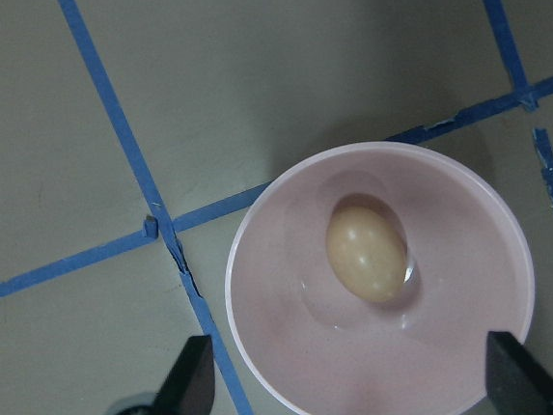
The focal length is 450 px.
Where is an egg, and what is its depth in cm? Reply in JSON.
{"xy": [365, 250], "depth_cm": 24.7}
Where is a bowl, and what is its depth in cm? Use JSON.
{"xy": [331, 352], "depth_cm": 26.6}
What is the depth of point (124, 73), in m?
0.272
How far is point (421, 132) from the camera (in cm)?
26.9
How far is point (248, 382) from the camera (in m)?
0.300
